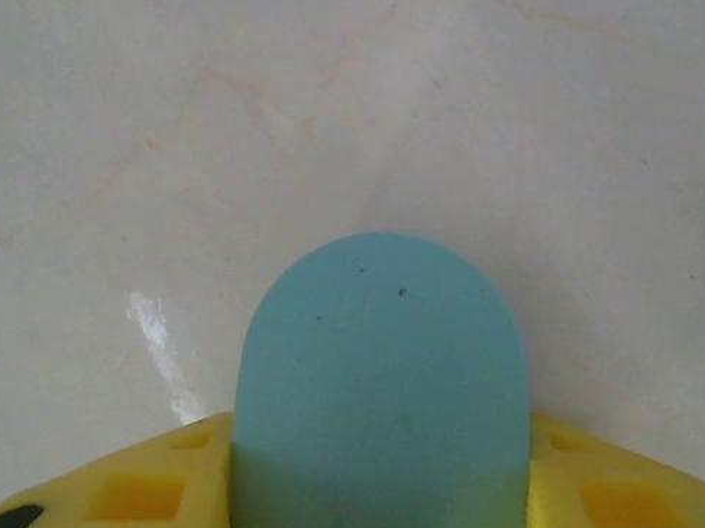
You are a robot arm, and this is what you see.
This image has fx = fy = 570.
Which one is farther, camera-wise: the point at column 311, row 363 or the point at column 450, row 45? the point at column 450, row 45
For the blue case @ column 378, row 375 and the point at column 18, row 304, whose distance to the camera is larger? the point at column 18, row 304
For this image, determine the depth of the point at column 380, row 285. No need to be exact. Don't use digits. eighty-one millimetres
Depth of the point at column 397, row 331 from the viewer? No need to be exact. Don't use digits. seventy-eight millimetres
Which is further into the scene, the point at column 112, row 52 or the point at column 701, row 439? the point at column 112, row 52
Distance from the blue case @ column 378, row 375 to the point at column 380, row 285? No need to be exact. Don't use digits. thirteen millimetres
